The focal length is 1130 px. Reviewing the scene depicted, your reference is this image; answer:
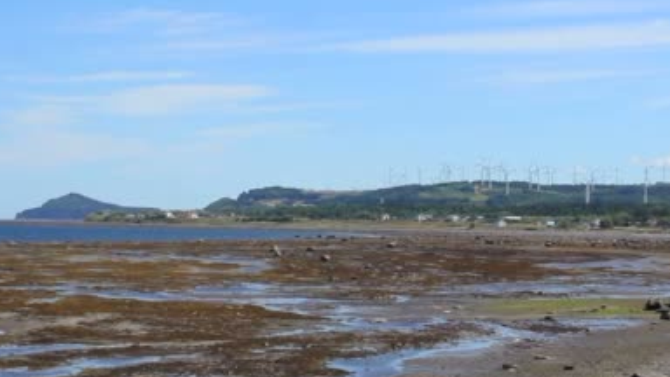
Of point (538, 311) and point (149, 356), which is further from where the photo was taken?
point (538, 311)

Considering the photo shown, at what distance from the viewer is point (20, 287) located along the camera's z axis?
60.8 meters

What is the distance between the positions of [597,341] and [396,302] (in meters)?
19.1

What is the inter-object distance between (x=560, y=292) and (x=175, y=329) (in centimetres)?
2834

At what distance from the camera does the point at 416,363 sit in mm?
31164

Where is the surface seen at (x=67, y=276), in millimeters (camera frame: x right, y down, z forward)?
(-16895, 5575, 72004)

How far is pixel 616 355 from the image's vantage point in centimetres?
3240

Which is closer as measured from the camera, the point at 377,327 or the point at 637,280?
the point at 377,327

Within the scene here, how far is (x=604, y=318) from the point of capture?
149ft

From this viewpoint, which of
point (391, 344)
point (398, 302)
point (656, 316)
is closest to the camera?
point (391, 344)

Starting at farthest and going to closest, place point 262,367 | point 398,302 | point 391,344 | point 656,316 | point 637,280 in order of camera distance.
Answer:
point 637,280, point 398,302, point 656,316, point 391,344, point 262,367

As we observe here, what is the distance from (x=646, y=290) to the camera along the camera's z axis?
64381 mm

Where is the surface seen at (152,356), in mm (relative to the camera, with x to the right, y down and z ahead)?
(-5205, 4818, 32442)

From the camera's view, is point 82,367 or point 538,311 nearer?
point 82,367

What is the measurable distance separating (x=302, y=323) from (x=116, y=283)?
25938 millimetres

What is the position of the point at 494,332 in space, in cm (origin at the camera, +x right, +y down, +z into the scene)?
(571, 516, 4003)

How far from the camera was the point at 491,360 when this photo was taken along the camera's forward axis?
1246 inches

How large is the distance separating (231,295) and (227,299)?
285 centimetres

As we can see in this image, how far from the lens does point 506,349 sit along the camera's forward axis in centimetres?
3427

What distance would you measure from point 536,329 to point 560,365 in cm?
1125

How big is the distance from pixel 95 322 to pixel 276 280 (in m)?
30.0

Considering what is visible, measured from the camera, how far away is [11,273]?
7427cm

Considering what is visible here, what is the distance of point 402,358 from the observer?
32.4 m
